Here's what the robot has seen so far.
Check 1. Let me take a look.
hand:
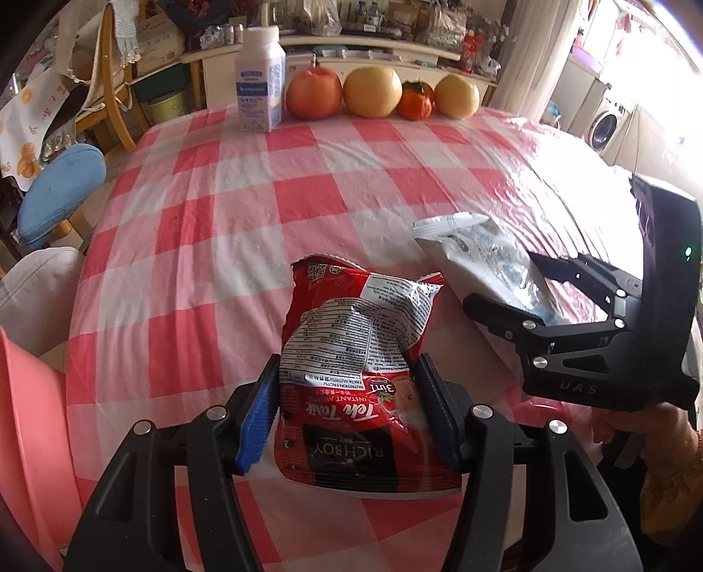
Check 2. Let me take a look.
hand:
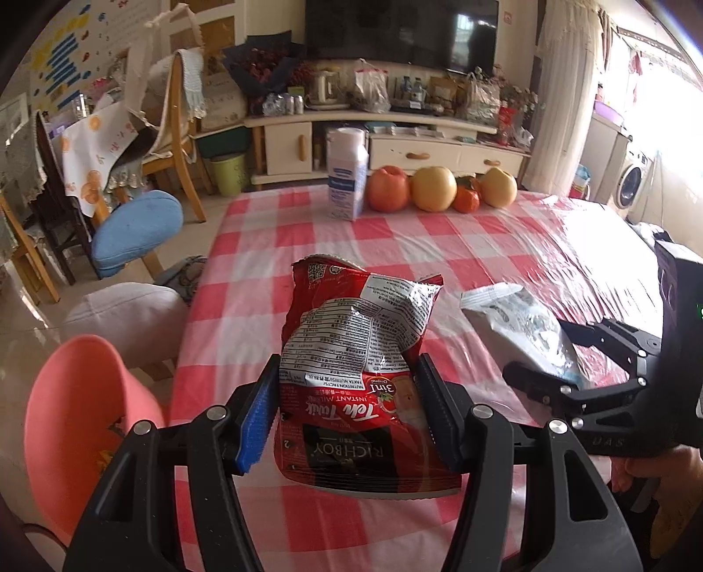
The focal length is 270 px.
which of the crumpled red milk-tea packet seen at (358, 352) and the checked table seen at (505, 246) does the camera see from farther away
checked table
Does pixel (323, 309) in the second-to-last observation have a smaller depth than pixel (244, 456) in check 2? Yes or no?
No
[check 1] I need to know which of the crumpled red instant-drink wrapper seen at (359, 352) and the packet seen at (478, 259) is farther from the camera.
packet
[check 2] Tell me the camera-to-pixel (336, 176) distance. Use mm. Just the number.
358
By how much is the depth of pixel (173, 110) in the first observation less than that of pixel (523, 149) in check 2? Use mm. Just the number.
503
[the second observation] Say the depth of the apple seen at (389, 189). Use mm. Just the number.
392
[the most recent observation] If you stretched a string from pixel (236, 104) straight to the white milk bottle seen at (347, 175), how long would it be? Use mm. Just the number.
1303
